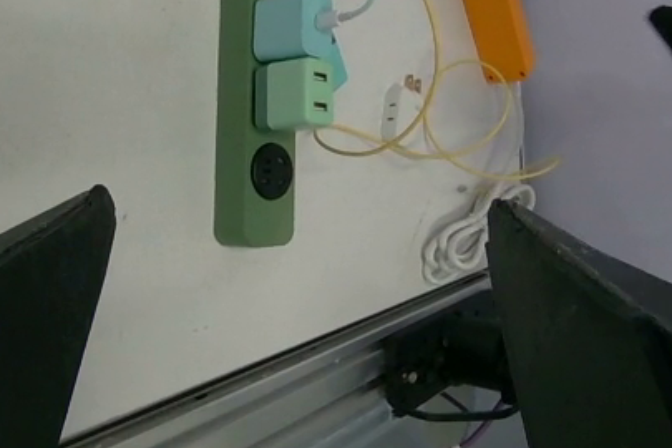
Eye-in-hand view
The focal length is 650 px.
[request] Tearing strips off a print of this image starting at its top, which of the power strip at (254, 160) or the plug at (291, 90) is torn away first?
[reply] The plug.
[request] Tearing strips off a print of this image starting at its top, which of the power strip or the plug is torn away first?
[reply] The plug.
